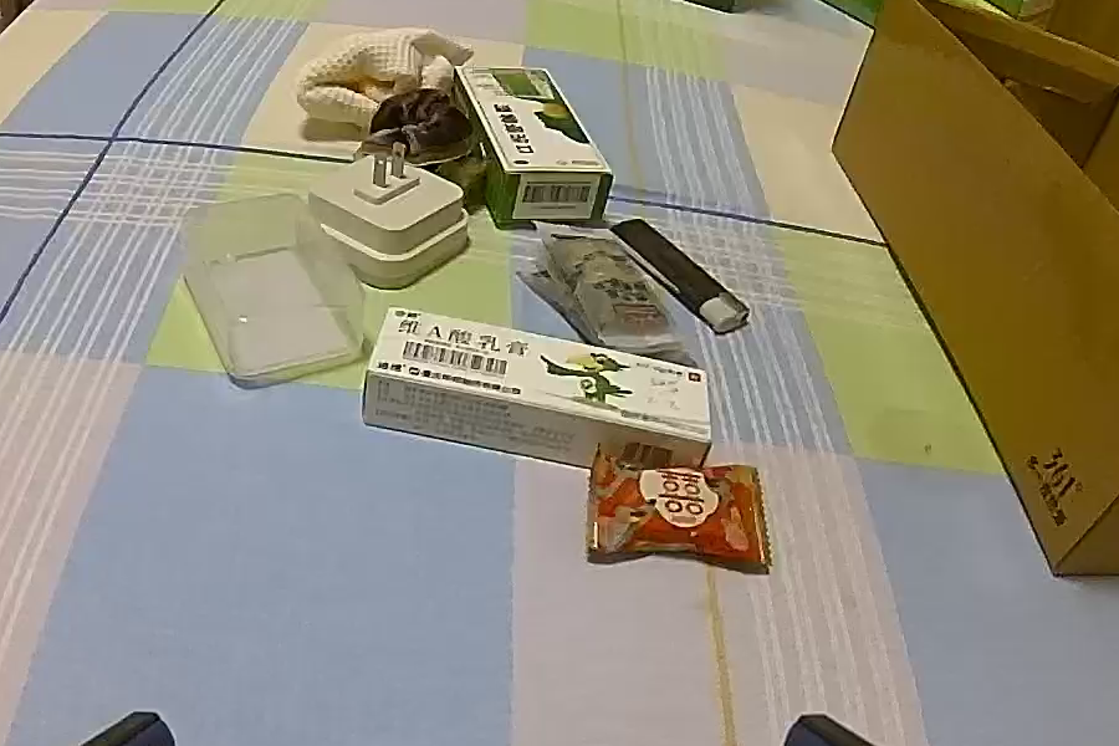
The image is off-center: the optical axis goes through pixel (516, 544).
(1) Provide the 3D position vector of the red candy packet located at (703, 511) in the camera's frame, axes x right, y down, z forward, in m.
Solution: (0.076, 0.004, 0.317)
